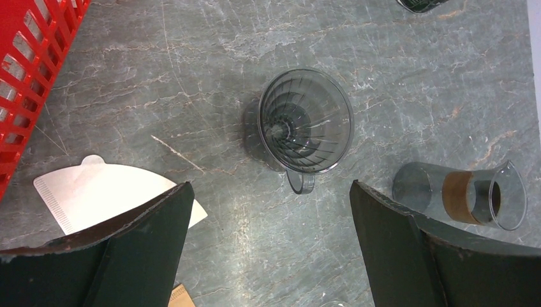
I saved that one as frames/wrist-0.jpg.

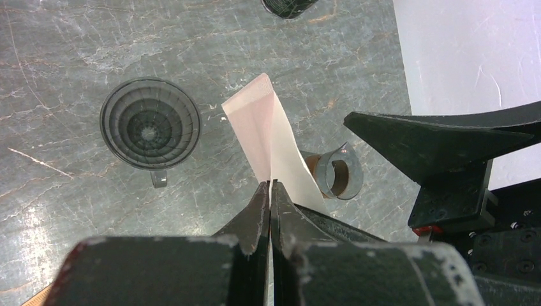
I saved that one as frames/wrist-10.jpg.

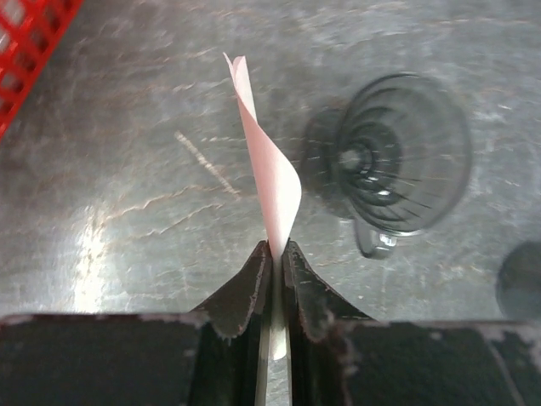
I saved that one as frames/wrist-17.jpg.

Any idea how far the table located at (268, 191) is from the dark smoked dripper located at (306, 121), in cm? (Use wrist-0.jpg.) 9.6 centimetres.
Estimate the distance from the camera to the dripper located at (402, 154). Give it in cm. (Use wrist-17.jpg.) 28.2 centimetres.
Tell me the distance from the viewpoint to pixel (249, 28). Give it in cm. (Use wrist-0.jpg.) 33.7 centimetres.
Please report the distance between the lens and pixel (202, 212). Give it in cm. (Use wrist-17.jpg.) 28.3 centimetres.
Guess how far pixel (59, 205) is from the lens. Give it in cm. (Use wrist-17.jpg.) 25.8 centimetres.
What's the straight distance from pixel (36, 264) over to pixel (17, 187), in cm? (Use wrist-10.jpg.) 8.8 centimetres.
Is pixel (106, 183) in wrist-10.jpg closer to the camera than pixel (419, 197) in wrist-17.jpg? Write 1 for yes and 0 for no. 0
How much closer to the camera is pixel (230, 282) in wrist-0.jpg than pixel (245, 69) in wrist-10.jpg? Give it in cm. 15.2 centimetres.
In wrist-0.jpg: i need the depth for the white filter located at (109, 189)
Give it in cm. 26.8 centimetres.
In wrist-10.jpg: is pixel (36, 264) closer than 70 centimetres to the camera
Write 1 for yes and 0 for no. 1
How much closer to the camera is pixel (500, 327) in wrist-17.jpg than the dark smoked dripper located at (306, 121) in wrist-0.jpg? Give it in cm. 29.0 centimetres.
